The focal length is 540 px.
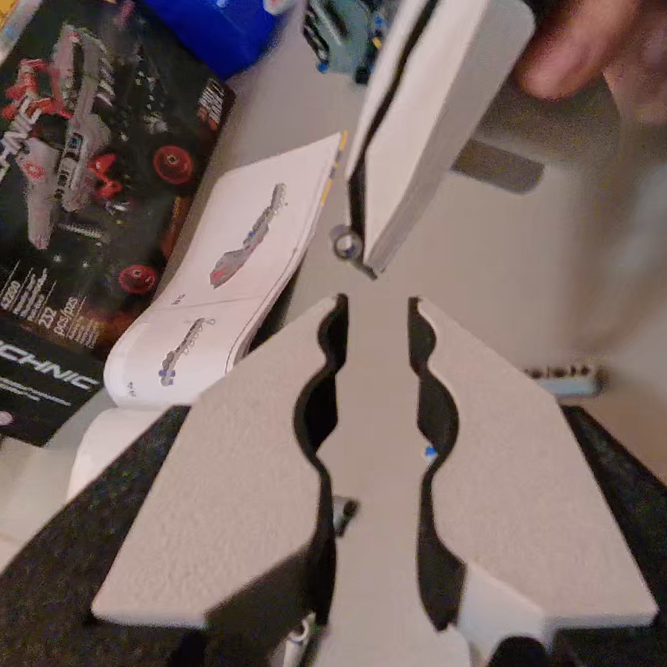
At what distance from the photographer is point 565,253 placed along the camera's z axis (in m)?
0.21

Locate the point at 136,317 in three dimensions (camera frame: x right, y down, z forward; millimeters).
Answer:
(-136, -9, 402)

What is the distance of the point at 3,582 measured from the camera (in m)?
0.07

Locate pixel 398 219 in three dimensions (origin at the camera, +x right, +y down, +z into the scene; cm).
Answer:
(1.6, -2.6, 12.9)

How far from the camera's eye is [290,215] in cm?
34.4

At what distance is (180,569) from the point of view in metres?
0.07

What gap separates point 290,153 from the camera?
1.257 feet

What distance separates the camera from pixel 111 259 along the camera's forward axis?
39.1 cm

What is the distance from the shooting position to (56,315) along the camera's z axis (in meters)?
0.36

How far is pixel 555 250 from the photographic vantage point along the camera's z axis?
0.21 m

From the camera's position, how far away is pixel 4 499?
410 mm
